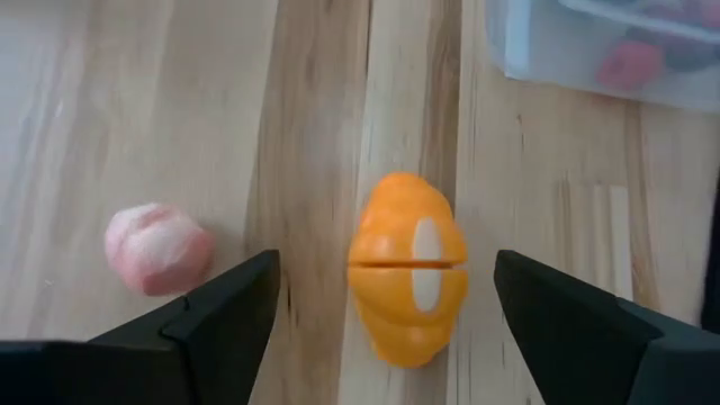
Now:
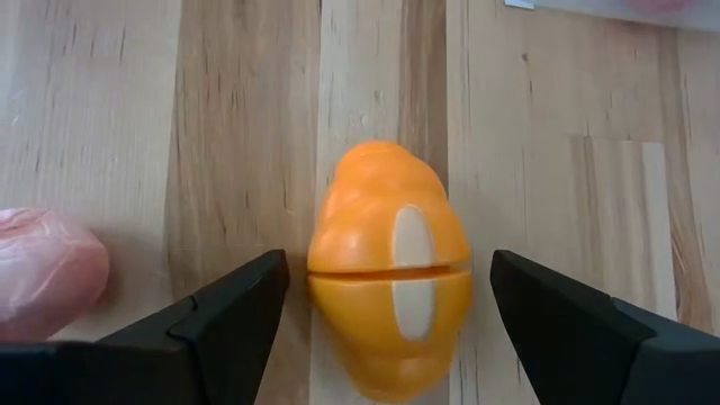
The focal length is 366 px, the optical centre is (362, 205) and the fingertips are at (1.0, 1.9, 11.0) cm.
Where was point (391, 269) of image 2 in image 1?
[411, 261]
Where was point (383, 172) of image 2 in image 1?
[407, 195]
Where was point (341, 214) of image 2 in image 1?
[375, 222]
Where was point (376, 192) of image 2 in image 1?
[402, 209]
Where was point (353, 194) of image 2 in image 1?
[385, 209]
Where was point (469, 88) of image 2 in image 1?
[475, 137]
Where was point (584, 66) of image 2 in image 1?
[566, 127]
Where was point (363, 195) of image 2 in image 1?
[392, 210]
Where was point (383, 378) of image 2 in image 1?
[399, 340]
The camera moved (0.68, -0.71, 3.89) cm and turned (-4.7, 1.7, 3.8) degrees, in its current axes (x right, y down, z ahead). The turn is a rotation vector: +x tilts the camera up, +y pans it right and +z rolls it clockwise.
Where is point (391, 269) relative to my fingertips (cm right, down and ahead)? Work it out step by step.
Same point in image 1: (411, 261)
Lens distortion: small
Corrected for the turn = (411, 261) rotated by (4.7, -1.7, -3.8) degrees = (402, 228)
Disparity in y = 228 - 269 = -41 px
Pixels from centre = 228 - 205 = 23 px
Depth = (focal length · move down - pixels from centre · move ahead) / disparity = (366 · (-0.71) - 23 · 3.89) / (-41) = (-259.86 - 89.47) / (-41) = -349.33 / (-41) = 8.5 cm
Right of the camera = (x - centre x) · depth / focal length = (391 - 362) · 8.5 / 366 = 0.7 cm
Down from the camera = (y - centre y) · depth / focal length = (269 - 205) · 8.5 / 366 = 1.5 cm
Offset = (right, down, depth) - fingertips = (0.7, 1.5, 8.5) - (1.0, 1.9, 11.0) = (-0.3, -0.4, -2.5) cm
Between the fingers? maybe
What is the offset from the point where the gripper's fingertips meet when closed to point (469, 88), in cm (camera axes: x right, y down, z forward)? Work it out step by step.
Same point in image 1: (475, 137)
Lens distortion: small, but the shift is too small to rely on once the turn is undone
Depth by eye ≈ 12.7 cm
Right of the camera = (x - centre x) · depth / focal length = (469 - 362) · 12.7 / 366 = 3.7 cm
Down from the camera = (y - centre y) · depth / focal length = (88 - 205) · 12.7 / 366 = -4.1 cm
Offset = (right, down, depth) - fingertips = (3.7, -4.1, 12.7) - (1.0, 1.9, 11.0) = (2.7, -6.0, 1.7) cm
Between the fingers? no
